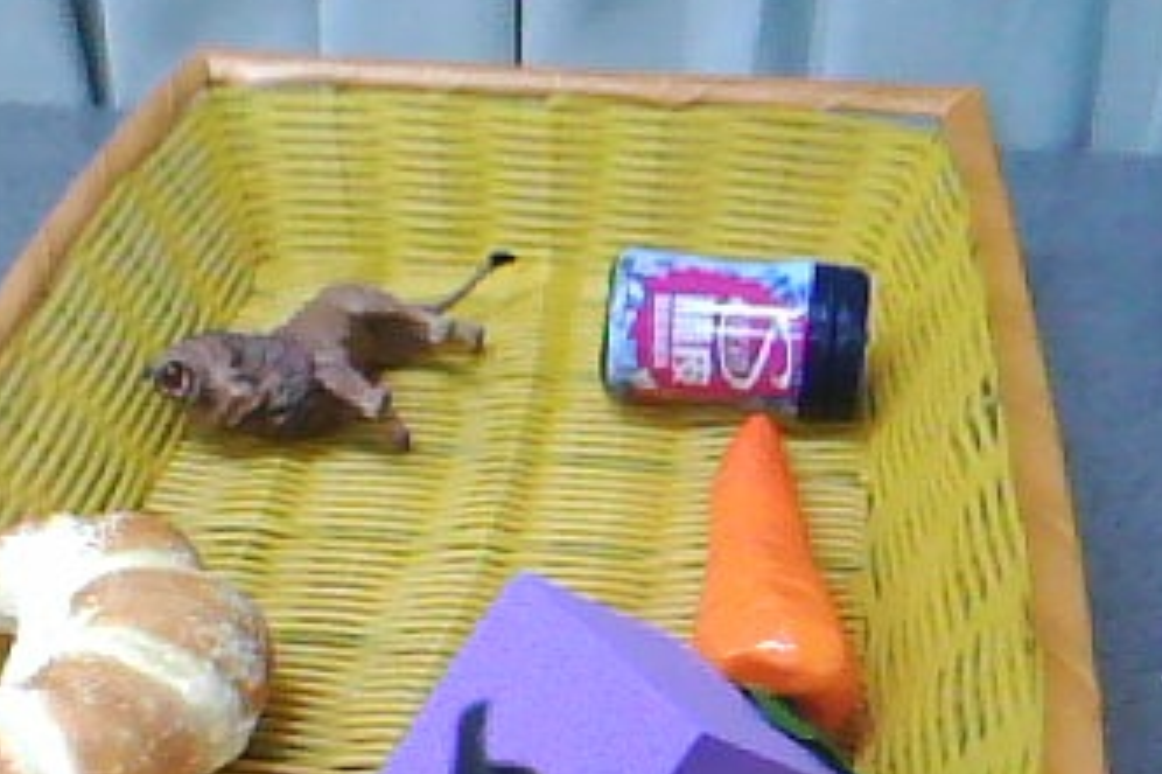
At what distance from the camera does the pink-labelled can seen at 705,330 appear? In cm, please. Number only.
52
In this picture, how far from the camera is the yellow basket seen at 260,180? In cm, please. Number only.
63
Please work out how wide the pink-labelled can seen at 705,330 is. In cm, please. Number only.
4
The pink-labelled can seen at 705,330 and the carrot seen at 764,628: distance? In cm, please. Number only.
14
